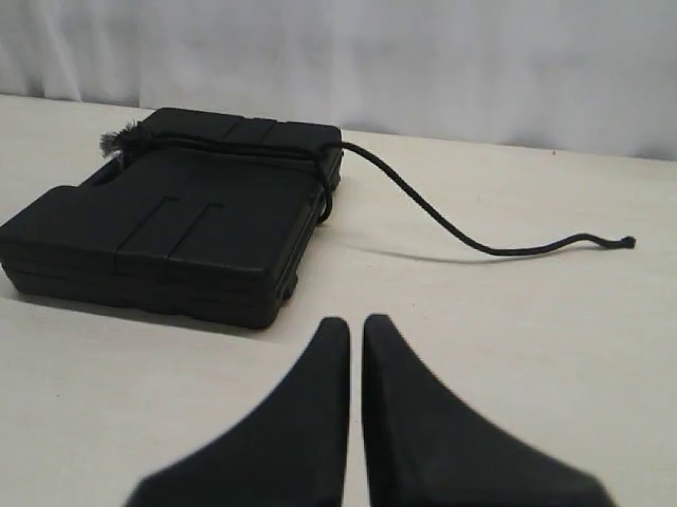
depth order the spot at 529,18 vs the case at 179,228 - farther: The spot at 529,18
